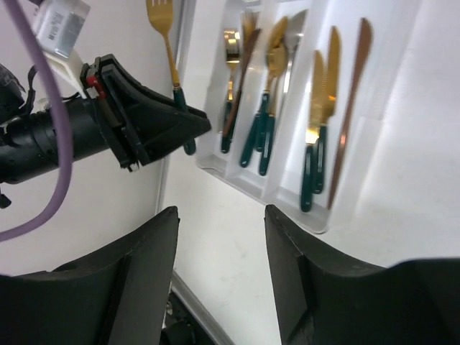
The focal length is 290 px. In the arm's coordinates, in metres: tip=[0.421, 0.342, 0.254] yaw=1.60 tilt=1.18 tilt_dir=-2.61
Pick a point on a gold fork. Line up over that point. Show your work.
Gold fork: pixel (160, 12)
Where the gripper would land: (389, 201)
Error right in the image ≈ -0.122 m
Error up in the image ≈ 0.184 m
Image right, in the arm's axes = (cos(yaw), sin(yaw)) = (cos(1.60), sin(1.60)) = (-0.029, 1.000)
Image up, in the arm's axes = (-sin(yaw), cos(yaw)) = (-1.000, -0.029)
Move = error right × image right + error up × image up = -0.122 × (-0.029, 1.000) + 0.184 × (-1.000, -0.029) = (-0.180, -0.127) m
New position = tip + move = (0.421, 0.342) + (-0.180, -0.127) = (0.241, 0.215) m
Length of the move = √((-0.180)² + (-0.127)²) = 0.220 m
Already lined up (within 0.02 m)? 0.220 ≥ 0.02, so no
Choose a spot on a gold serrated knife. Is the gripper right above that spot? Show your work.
Gold serrated knife: pixel (333, 67)
Where the gripper would land: (389, 201)
Error right in the image ≈ -0.047 m
Error up in the image ≈ 0.154 m
Image right, in the arm's axes = (cos(yaw), sin(yaw)) = (cos(1.60), sin(1.60)) = (-0.029, 1.000)
Image up, in the arm's axes = (-sin(yaw), cos(yaw)) = (-1.000, -0.029)
Move = error right × image right + error up × image up = -0.047 × (-0.029, 1.000) + 0.154 × (-1.000, -0.029) = (-0.153, -0.051) m
New position = tip + move = (0.421, 0.342) + (-0.153, -0.051) = (0.268, 0.291) m
Length of the move = √((-0.153)² + (-0.051)²) = 0.161 m
Lined up (within 0.02 m)? 0.161 ≥ 0.02, so no
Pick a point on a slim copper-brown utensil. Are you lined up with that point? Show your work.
Slim copper-brown utensil: pixel (364, 41)
Where the gripper would land: (389, 201)
Error right in the image ≈ -0.009 m
Error up in the image ≈ 0.170 m
Image right, in the arm's axes = (cos(yaw), sin(yaw)) = (cos(1.60), sin(1.60)) = (-0.029, 1.000)
Image up, in the arm's axes = (-sin(yaw), cos(yaw)) = (-1.000, -0.029)
Move = error right × image right + error up × image up = -0.009 × (-0.029, 1.000) + 0.170 × (-1.000, -0.029) = (-0.170, -0.014) m
New position = tip + move = (0.421, 0.342) + (-0.170, -0.014) = (0.251, 0.328) m
Length of the move = √((-0.170)² + (-0.014)²) = 0.171 m
Lined up (within 0.02 m)? 0.171 ≥ 0.02, so no
